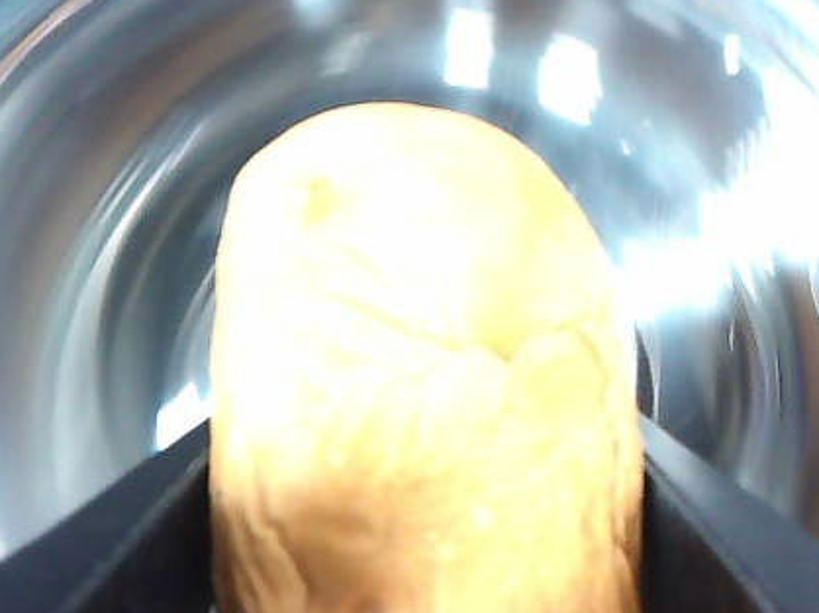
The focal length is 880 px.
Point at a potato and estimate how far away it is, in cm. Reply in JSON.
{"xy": [428, 451], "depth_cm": 9.2}
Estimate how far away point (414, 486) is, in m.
0.091
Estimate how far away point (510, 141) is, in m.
0.115
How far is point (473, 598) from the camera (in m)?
0.090
